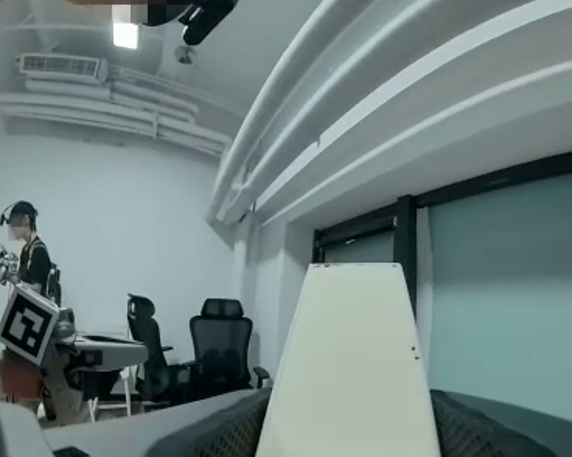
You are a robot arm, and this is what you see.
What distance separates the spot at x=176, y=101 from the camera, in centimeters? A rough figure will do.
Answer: 226 centimeters
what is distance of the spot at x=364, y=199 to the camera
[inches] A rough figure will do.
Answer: 50 inches
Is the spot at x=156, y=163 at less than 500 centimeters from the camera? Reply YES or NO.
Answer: YES
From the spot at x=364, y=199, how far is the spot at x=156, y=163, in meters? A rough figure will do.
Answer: 2.31 meters
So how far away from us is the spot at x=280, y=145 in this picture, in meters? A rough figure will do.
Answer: 1.27 meters
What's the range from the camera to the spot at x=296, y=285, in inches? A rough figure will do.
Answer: 71 inches
